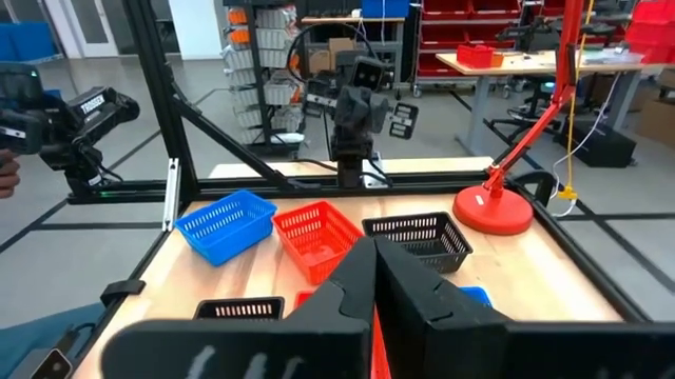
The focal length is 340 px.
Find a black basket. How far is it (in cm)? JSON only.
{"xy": [258, 308], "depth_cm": 44.5}
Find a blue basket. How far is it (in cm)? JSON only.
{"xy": [226, 240], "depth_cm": 56.0}
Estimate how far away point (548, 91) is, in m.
3.234
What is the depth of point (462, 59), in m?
2.342
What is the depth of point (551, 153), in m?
2.866
